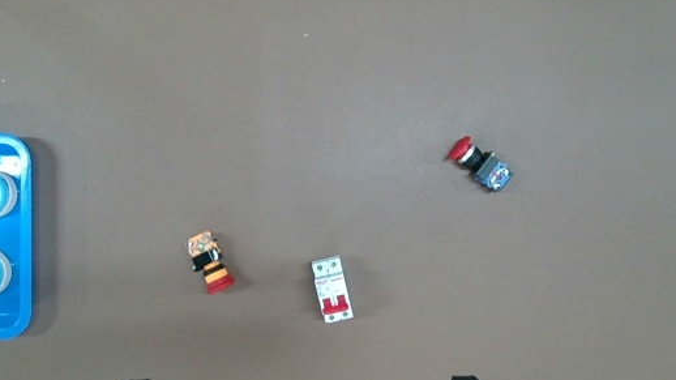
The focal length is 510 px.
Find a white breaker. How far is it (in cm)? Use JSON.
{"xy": [333, 289], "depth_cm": 60.8}
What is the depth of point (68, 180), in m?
0.669
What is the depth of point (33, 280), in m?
0.672
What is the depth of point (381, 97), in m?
0.669
